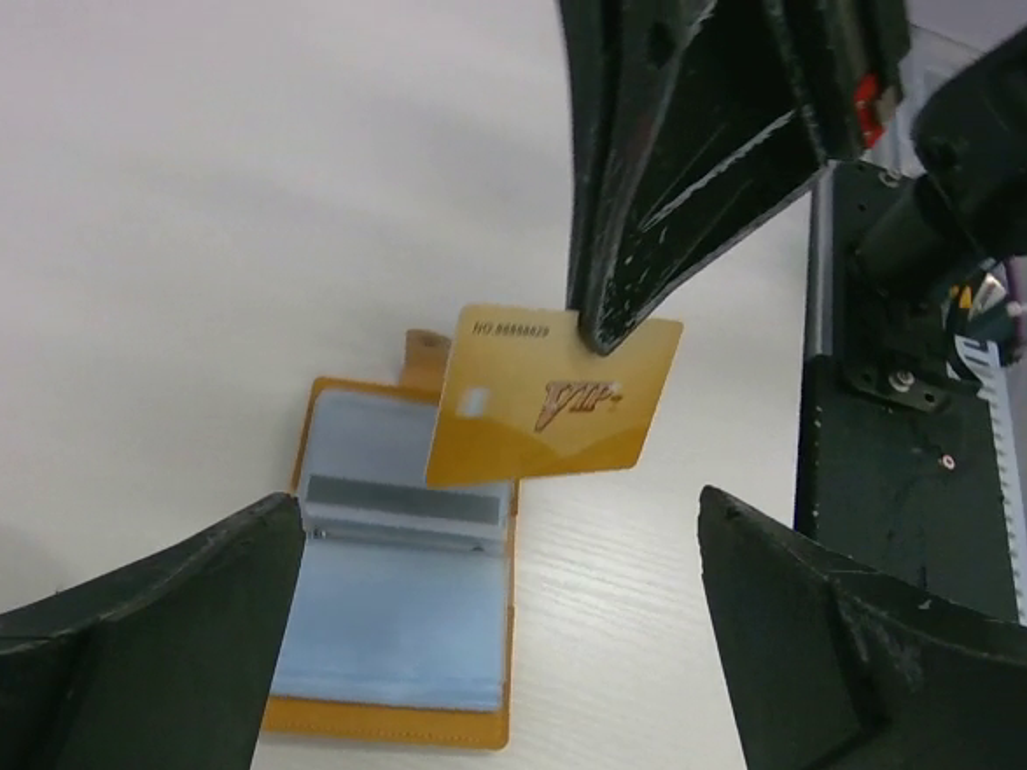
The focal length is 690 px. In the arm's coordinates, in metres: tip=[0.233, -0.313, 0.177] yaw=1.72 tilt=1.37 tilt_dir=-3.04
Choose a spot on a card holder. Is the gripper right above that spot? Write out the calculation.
Card holder: at (399, 637)
Where the gripper would land: (430, 639)
Offset right in the image ≈ -0.012 m
Offset up in the image ≈ 0.000 m
Image right, in the arm's axes = (cos(yaw), sin(yaw)) = (cos(1.72), sin(1.72)) = (-0.149, 0.989)
Image up, in the arm's axes = (-sin(yaw), cos(yaw)) = (-0.989, -0.149)
Move = offset right × image right + offset up × image up = -0.012 × (-0.149, 0.989) + 0.000 × (-0.989, -0.149) = (0.002, -0.012) m
Target = tip + move = (0.233, -0.313) + (0.002, -0.012) = (0.235, -0.325) m
Distance to move = √(0.002² + (-0.012)²) = 0.012 m
Lined up (within 0.02 m)? 0.012 < 0.02, so yes
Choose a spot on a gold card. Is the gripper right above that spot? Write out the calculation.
Gold card: at (530, 403)
Where the gripper would land: (430, 639)
Offset right in the image ≈ 0.016 m
Offset up in the image ≈ 0.045 m
Image right, in the arm's axes = (cos(yaw), sin(yaw)) = (cos(1.72), sin(1.72)) = (-0.149, 0.989)
Image up, in the arm's axes = (-sin(yaw), cos(yaw)) = (-0.989, -0.149)
Move = offset right × image right + offset up × image up = 0.016 × (-0.149, 0.989) + 0.045 × (-0.989, -0.149) = (-0.047, 0.009) m
Target = tip + move = (0.233, -0.313) + (-0.047, 0.009) = (0.186, -0.304) m
Distance to move = √((-0.047)² + 0.009²) = 0.048 m
Lined up (within 0.02 m)? 0.048 ≥ 0.02, so no
